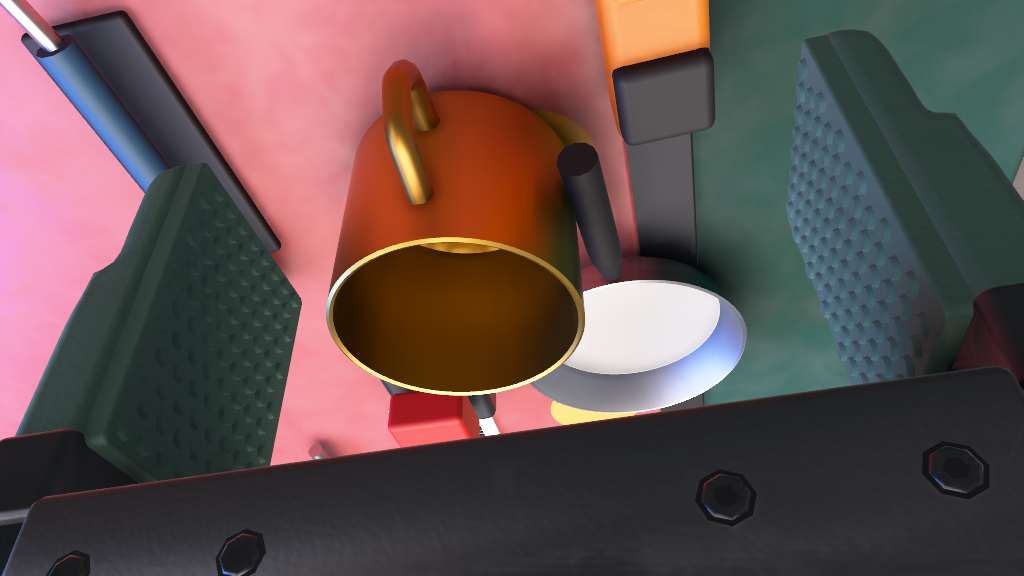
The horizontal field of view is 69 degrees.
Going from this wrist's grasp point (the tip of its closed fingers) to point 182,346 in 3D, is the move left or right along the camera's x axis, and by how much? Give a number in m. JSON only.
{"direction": "left", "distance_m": 0.047}

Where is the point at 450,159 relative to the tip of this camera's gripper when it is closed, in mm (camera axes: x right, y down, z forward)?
(-31, -48, 247)

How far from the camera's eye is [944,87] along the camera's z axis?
43.2 centimetres

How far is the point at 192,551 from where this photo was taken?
0.069 m

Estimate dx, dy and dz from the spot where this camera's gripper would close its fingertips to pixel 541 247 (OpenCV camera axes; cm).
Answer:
(1.4, -0.2, 22.9)

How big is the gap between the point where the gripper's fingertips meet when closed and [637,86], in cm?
24.7

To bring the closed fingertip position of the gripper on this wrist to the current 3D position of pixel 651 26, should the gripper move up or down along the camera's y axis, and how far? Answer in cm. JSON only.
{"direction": "up", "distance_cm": 10.4}

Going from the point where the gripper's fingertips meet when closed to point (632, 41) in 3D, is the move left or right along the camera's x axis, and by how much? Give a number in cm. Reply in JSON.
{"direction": "right", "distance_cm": 5.7}

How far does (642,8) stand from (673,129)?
66 millimetres

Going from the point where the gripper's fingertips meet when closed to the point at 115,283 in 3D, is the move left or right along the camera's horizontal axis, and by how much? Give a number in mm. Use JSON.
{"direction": "left", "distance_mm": 57}

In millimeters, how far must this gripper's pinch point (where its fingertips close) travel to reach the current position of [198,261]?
52

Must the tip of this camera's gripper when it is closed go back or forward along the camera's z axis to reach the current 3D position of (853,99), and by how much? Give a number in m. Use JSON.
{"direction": "back", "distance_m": 0.032}

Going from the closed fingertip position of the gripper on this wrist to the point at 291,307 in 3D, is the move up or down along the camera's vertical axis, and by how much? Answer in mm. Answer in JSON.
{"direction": "down", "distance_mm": 21}

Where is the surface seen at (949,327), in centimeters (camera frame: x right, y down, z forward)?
(4.5, 0.4, 7.7)

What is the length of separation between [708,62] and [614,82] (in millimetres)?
45

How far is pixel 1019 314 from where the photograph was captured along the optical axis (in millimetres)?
71

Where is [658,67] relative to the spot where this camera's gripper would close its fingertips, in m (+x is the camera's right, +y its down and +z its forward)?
(0.070, -0.088, 0.223)

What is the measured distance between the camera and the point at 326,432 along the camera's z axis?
71.4 centimetres

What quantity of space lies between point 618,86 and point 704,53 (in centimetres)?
4.3

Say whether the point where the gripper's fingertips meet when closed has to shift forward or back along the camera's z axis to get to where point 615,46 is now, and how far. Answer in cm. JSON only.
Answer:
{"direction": "forward", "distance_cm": 22.1}
